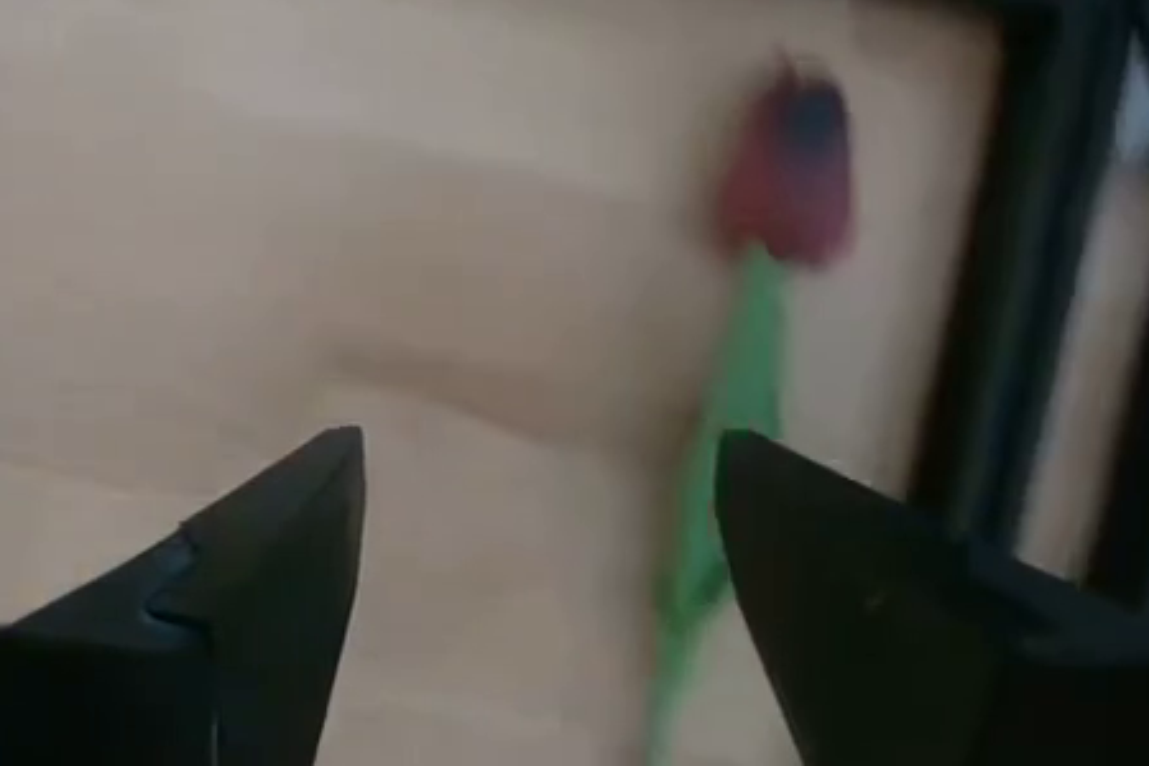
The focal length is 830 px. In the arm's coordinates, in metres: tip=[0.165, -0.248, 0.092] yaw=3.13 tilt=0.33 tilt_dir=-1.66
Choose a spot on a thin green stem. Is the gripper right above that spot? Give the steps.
Thin green stem: pixel (746, 389)
Where the gripper would land: (494, 372)
Offset right in the picture ≈ 0.065 m
Offset up in the picture ≈ -0.004 m
Picture right, in the arm's axes = (cos(yaw), sin(yaw)) = (cos(3.13), sin(3.13)) = (-1.000, 0.012)
Picture up, in the arm's axes = (-sin(yaw), cos(yaw)) = (-0.012, -1.000)
Move = offset right × picture right + offset up × picture up = 0.065 × (-1.000, 0.012) + (-0.004) × (-0.012, -1.000) = (-0.065, 0.005) m
New position = tip + move = (0.165, -0.248) + (-0.065, 0.005) = (0.100, -0.243) m
Length of the move = √((-0.065)² + 0.005²) = 0.065 m
Lined up (within 0.02 m)? 0.065 ≥ 0.02, so no
